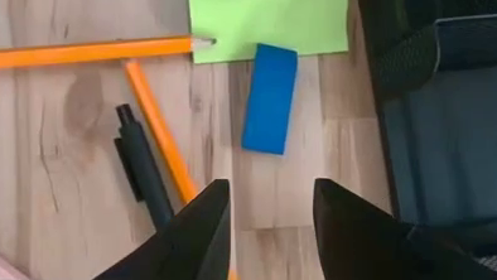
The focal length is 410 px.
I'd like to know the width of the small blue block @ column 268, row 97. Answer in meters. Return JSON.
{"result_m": 0.020}
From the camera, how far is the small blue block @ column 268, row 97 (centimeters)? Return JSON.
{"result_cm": 18.7}
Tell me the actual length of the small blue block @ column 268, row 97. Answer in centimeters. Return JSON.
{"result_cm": 5.0}
